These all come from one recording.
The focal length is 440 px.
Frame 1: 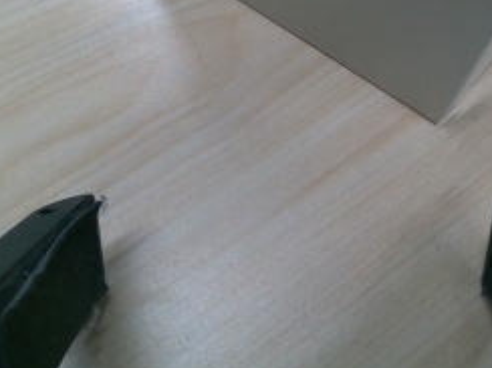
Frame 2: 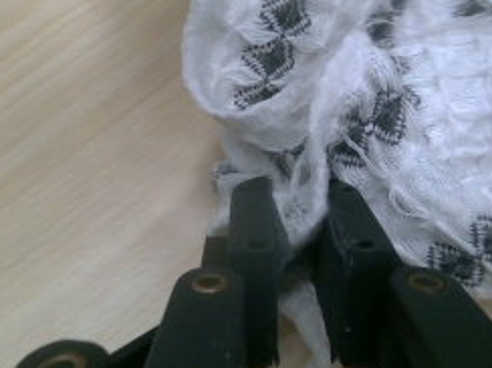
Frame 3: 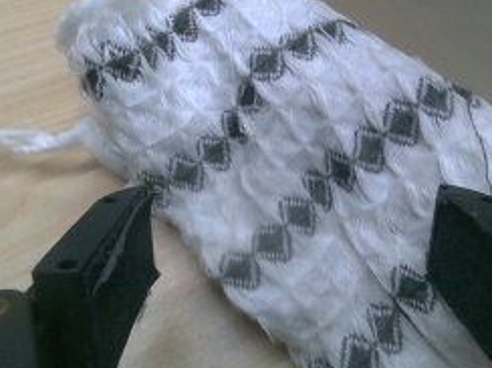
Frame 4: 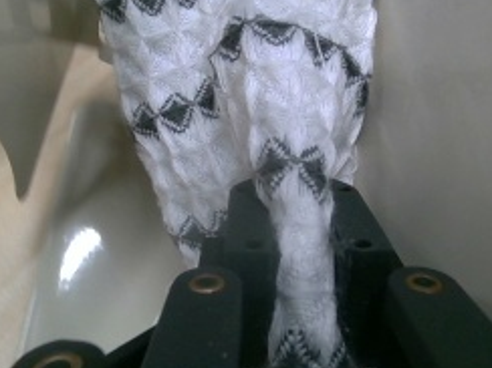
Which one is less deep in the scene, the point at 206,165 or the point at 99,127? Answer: point at 206,165
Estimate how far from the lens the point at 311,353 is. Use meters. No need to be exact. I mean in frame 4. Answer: 0.08
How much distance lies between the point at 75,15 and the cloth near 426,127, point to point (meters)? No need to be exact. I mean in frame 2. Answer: 0.11
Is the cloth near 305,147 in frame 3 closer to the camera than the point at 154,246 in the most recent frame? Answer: yes
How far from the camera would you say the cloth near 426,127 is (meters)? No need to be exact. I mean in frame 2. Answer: 0.11
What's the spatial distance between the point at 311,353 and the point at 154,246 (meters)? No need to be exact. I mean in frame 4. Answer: 0.10
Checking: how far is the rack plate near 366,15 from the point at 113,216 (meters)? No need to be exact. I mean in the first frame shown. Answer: 0.08
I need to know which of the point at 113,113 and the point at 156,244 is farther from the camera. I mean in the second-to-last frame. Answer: point at 156,244
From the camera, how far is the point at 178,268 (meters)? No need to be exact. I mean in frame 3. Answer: 0.13
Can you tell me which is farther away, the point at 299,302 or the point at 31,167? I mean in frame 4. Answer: point at 31,167
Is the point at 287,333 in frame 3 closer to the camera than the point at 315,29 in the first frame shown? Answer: yes
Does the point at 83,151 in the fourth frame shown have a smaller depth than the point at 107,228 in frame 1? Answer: no
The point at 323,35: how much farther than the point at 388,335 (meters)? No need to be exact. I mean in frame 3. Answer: 0.02
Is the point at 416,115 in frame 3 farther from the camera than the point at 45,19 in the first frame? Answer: no
